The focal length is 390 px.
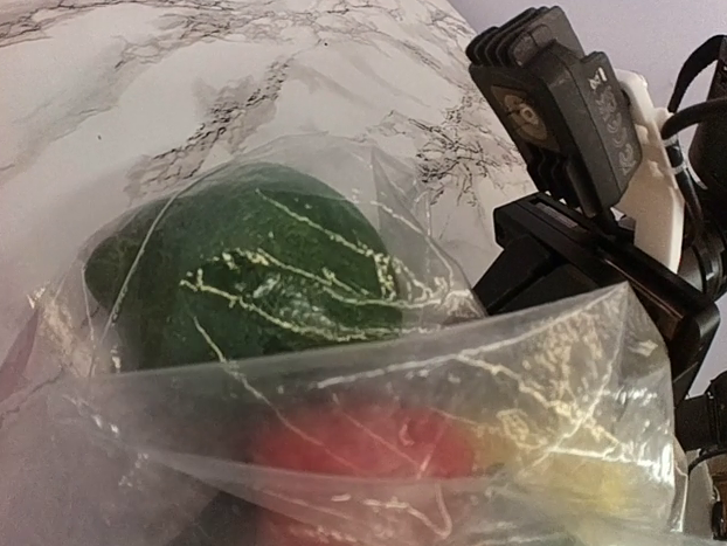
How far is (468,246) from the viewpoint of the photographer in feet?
0.745

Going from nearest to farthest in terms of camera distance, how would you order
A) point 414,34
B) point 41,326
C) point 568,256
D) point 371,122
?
point 41,326, point 568,256, point 371,122, point 414,34

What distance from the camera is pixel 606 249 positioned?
119 millimetres

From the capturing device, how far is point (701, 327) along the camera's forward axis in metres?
0.086

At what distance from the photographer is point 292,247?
8.2cm

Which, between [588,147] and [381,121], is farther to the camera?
[381,121]

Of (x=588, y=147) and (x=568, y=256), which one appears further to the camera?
(x=568, y=256)

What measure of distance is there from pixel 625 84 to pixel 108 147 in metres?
0.167

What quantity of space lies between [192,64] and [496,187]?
0.220 metres

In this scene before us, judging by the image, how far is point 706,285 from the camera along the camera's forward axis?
0.376ft

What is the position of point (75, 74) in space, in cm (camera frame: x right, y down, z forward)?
(-12.1, -8.4, 12.1)

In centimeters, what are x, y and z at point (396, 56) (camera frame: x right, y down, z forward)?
(2.5, -16.8, 27.5)

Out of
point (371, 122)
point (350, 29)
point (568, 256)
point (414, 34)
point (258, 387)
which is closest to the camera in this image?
point (258, 387)

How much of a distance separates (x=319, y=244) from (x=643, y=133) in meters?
0.089

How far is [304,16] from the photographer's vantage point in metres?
0.226

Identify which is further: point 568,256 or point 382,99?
point 382,99

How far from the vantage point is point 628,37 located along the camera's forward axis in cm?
35.8

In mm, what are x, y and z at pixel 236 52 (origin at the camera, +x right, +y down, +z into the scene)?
(-67, -117, 179)

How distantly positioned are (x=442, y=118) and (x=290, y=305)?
9.46 inches

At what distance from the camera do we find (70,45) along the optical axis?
0.123 metres

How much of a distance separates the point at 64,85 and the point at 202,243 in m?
0.121

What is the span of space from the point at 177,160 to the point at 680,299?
18.3 cm

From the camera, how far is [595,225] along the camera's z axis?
0.127 m
